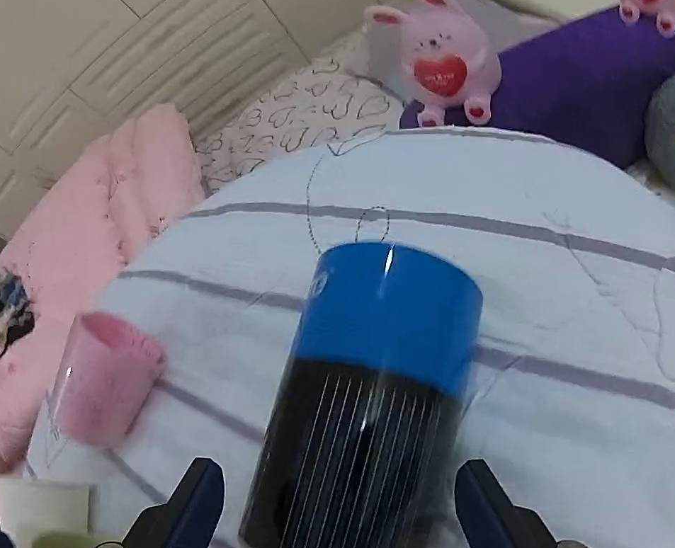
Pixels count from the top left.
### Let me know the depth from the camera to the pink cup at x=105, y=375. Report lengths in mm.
About 214 millimeters.

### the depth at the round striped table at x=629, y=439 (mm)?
It's about 121 millimeters away.

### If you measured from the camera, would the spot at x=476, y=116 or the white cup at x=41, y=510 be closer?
The white cup at x=41, y=510 is the nearer one.

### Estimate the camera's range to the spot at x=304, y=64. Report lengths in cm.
Close to 169.6 centimeters.

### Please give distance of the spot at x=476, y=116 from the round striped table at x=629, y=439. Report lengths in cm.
Roughly 38.9 centimeters.

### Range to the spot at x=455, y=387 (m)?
Roughly 0.130 meters.

